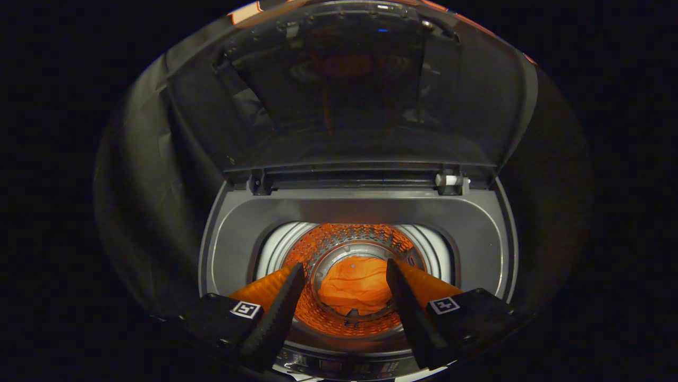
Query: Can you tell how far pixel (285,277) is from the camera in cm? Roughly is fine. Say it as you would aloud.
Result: twelve centimetres
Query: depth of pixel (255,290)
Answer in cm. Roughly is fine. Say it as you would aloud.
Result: nine centimetres
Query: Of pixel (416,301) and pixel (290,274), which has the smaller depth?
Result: pixel (416,301)
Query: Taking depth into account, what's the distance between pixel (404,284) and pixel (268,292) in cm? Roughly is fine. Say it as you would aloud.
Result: ten centimetres
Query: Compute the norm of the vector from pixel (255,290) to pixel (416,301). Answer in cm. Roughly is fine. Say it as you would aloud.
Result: eleven centimetres
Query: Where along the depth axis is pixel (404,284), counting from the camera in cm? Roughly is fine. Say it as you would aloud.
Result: ten centimetres
